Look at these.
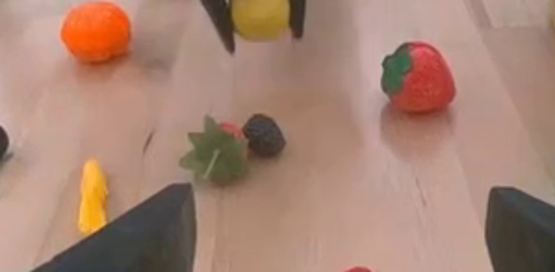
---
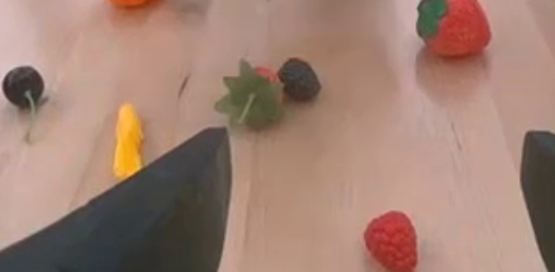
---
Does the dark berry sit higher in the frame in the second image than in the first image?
yes

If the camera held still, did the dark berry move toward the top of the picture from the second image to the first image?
no

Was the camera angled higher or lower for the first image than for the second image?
higher

